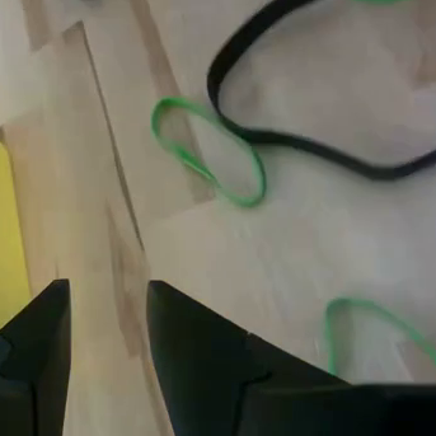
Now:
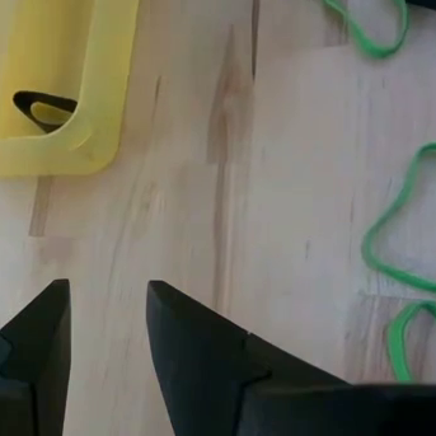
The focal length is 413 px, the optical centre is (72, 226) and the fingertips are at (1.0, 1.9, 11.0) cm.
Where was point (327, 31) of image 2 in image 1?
[191, 183]
